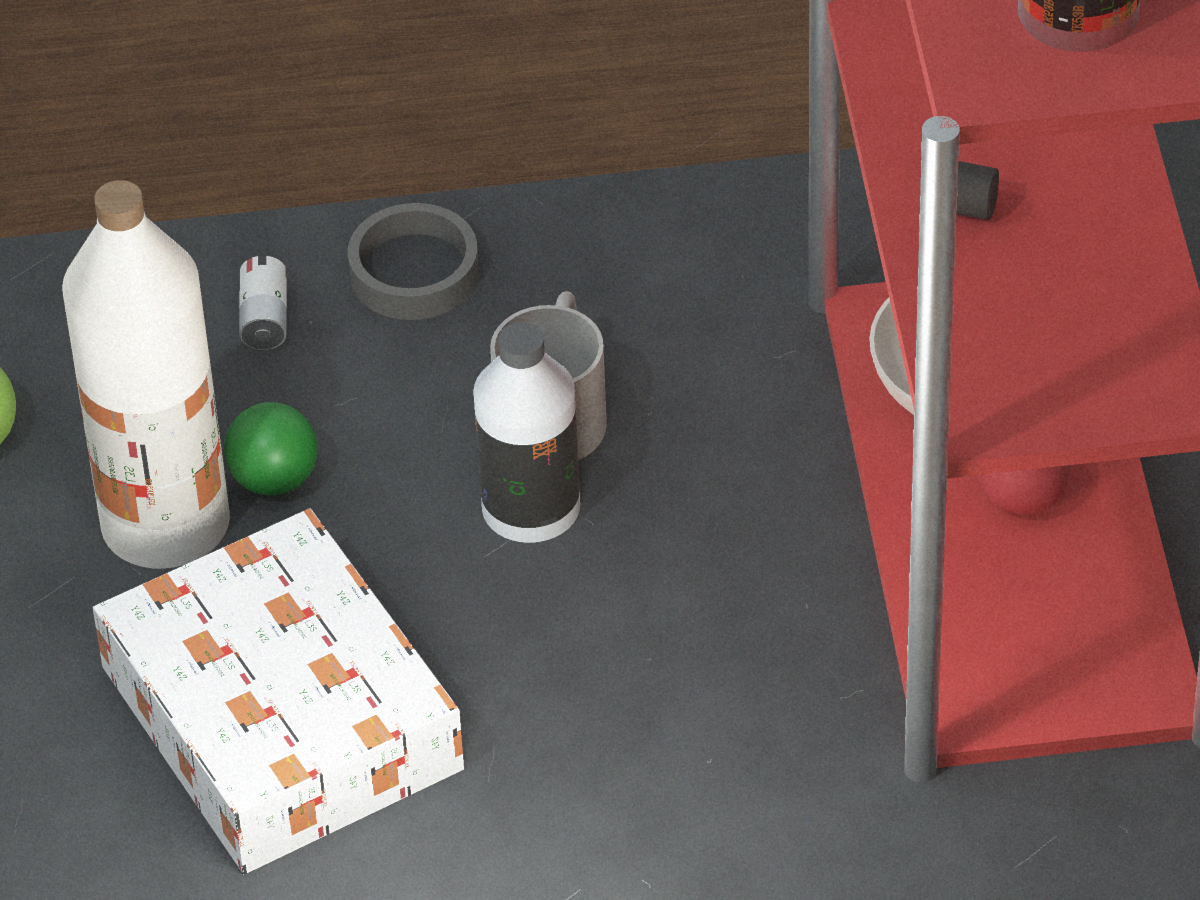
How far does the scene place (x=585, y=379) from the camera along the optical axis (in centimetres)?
328.8

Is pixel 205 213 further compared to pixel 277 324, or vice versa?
pixel 205 213

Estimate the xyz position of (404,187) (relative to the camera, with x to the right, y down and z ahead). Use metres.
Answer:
(-0.195, -0.261, 4.856)

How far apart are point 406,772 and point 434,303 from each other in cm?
42.6

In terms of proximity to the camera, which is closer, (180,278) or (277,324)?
(180,278)

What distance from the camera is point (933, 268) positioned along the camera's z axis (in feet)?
9.16

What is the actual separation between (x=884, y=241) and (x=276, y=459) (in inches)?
18.73

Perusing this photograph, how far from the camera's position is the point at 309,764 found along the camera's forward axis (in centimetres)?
309.1

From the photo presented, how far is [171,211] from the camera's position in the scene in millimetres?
4843

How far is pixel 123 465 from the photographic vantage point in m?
3.21

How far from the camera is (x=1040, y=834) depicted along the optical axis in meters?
3.12

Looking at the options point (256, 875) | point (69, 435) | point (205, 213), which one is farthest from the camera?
point (205, 213)

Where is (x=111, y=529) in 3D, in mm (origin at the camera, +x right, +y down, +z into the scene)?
(-328, 53, 3278)

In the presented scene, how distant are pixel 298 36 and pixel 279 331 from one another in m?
1.64

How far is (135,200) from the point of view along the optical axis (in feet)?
10.11

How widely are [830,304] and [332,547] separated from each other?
0.43 m

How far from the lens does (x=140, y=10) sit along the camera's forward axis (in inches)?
198.38
